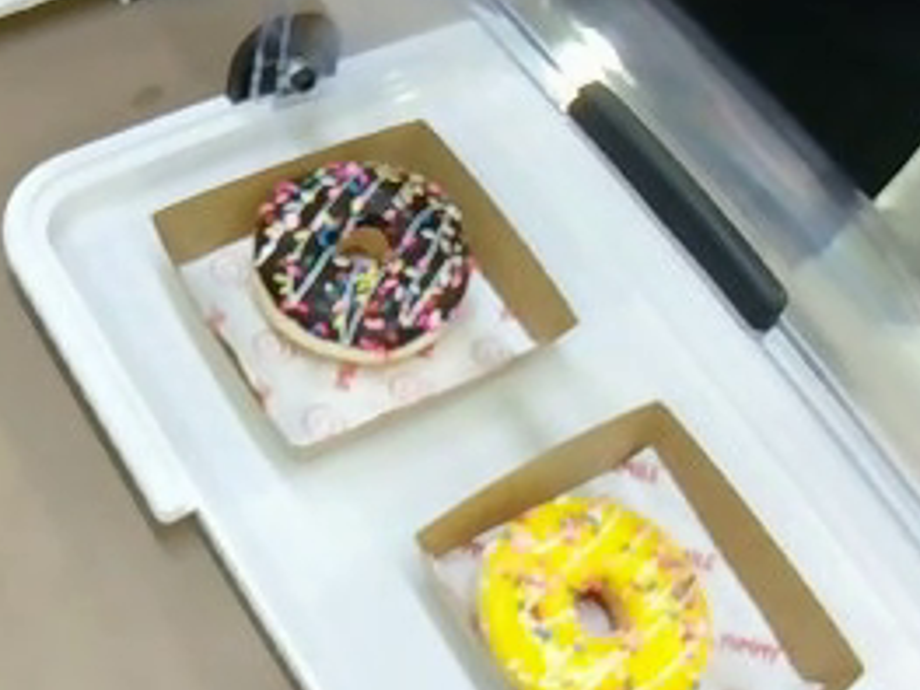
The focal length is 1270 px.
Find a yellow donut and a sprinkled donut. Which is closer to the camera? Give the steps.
Yellow donut: at (575, 551), depth: about 46.7 cm
Sprinkled donut: at (358, 243), depth: about 53.0 cm
Compare the depths: 46.7 < 53.0
Closer to the camera: yellow donut
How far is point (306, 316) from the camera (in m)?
0.521
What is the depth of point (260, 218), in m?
0.538
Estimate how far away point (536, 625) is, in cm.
45.4
